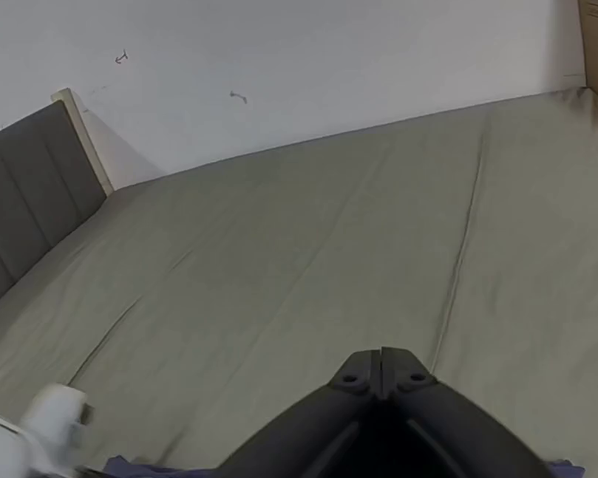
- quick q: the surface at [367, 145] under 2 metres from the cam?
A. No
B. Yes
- B
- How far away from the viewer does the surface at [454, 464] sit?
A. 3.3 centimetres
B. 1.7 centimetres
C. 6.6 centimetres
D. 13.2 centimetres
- C
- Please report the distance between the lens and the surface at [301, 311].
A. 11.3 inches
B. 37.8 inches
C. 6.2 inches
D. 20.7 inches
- D
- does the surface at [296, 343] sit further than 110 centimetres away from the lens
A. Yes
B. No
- B
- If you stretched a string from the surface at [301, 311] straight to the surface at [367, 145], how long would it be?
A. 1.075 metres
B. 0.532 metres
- B
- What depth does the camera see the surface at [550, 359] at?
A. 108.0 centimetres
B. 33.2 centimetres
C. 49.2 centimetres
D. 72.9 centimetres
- B
